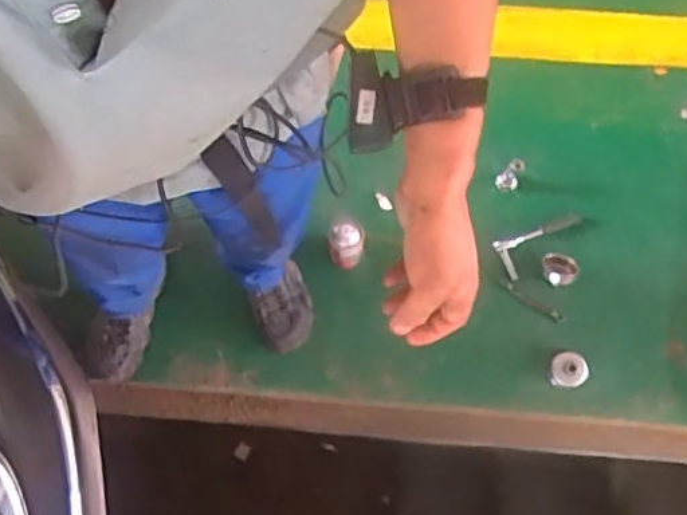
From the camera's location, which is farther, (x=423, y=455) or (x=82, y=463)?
(x=423, y=455)

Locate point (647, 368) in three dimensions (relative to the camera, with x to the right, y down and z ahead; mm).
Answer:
(574, 209, 1450)

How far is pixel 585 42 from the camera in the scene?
1586 millimetres

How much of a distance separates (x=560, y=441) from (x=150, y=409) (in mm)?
811

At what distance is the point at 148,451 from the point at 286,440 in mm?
464

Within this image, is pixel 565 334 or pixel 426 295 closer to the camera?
pixel 426 295

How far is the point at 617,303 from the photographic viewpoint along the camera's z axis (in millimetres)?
1484

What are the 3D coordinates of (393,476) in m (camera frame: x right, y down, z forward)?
(0.166, 0.724, 2.547)

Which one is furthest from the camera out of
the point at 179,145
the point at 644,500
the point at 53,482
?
the point at 644,500

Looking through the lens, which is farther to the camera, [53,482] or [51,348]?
[51,348]

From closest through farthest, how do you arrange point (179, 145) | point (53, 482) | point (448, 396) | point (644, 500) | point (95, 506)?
1. point (179, 145)
2. point (53, 482)
3. point (95, 506)
4. point (448, 396)
5. point (644, 500)

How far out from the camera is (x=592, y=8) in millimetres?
1593

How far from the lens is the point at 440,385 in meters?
1.46

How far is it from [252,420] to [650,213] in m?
0.89

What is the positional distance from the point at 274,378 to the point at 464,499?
4.021 feet

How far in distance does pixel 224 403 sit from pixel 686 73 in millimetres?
1164

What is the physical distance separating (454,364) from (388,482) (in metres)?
1.20

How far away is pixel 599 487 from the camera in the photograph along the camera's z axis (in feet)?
7.10

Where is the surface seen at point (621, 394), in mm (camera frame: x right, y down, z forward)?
(519, 256, 1432)

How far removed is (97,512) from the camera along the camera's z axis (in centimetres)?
120.3

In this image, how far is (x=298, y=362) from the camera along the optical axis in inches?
57.23

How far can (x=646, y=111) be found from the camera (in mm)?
1569

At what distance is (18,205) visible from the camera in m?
0.61
